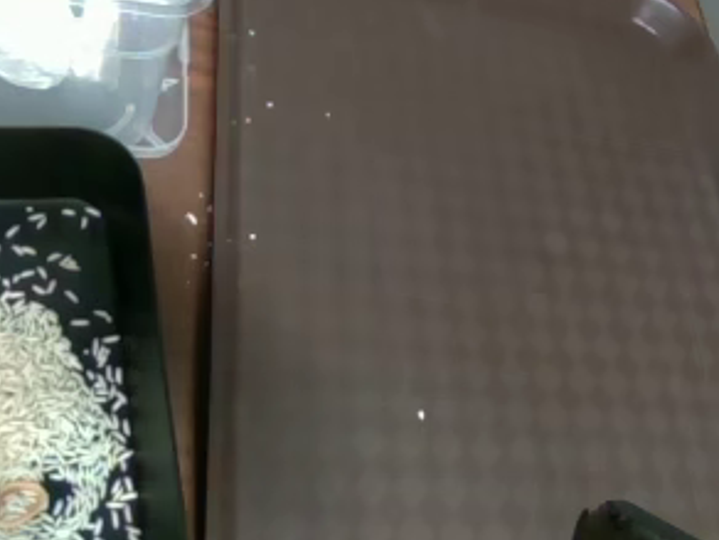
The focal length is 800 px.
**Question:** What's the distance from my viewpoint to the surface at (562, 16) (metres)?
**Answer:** 0.497 m

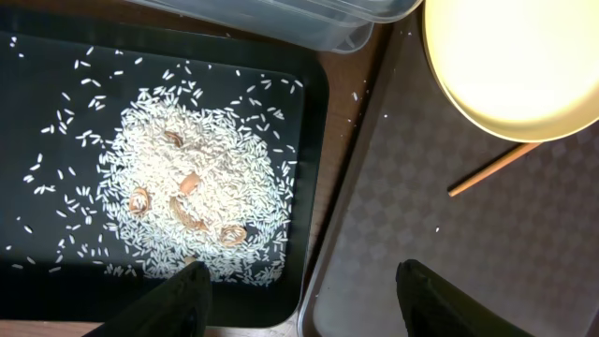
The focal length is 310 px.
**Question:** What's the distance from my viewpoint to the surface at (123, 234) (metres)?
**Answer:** 0.225 m

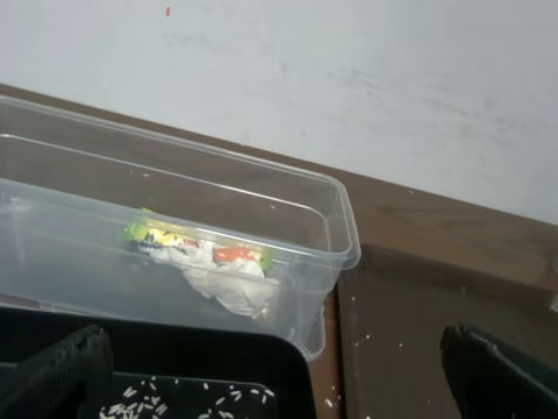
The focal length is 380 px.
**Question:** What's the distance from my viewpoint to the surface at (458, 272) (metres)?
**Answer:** 0.438 m

